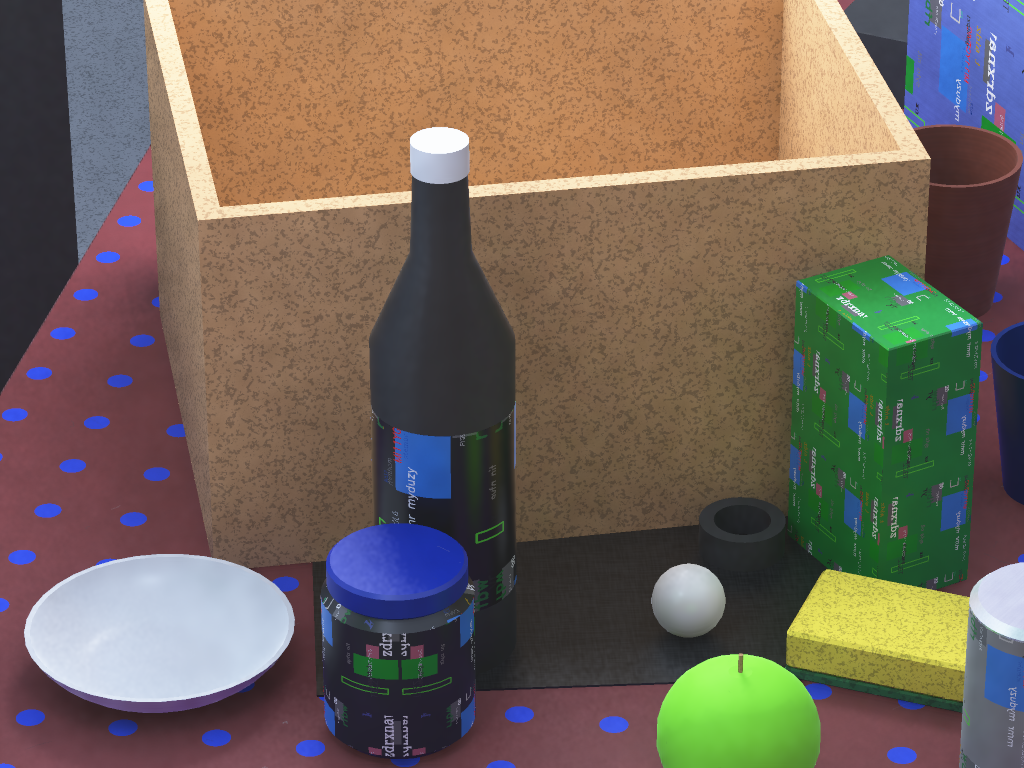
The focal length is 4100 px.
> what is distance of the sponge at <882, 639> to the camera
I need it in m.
2.16 metres.
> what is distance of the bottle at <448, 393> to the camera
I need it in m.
2.10 metres.
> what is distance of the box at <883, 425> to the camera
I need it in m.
2.18 metres.
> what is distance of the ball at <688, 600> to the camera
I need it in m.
2.19 metres.
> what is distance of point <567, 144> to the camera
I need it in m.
2.51 metres.
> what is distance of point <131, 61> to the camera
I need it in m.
4.44 metres.
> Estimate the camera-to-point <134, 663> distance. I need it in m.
2.19 metres.
